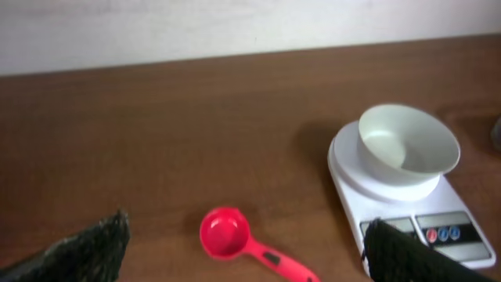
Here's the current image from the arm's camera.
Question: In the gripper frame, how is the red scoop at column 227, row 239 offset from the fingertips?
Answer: Left 1.1 in, then down 6.8 in, then forward 6.1 in

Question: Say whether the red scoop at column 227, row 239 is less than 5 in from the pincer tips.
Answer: No

